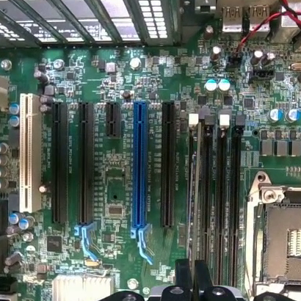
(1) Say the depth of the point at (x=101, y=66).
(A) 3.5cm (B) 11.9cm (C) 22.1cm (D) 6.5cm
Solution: C
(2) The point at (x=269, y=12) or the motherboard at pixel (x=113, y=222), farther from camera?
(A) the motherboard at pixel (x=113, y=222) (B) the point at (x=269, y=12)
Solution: A
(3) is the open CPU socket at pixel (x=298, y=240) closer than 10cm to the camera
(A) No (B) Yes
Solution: A
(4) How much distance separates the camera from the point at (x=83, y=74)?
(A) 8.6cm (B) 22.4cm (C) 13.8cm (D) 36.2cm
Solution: B
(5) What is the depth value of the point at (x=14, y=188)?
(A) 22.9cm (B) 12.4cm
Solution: A
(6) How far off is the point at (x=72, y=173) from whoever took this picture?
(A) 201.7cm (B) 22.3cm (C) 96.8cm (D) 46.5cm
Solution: B
